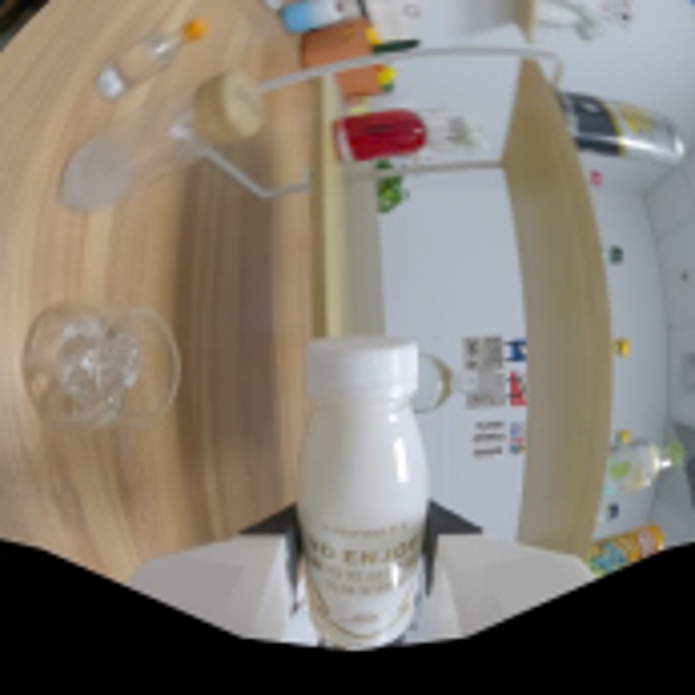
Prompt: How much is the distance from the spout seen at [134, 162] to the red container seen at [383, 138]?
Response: ~0.168 m

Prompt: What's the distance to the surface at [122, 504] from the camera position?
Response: ~0.207 m

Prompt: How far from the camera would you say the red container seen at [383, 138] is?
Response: ~0.219 m

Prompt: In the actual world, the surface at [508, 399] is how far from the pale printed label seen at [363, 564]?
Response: ~2.025 m

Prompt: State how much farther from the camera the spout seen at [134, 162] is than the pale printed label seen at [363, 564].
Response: ~0.051 m

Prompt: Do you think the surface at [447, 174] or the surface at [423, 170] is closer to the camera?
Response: the surface at [423, 170]

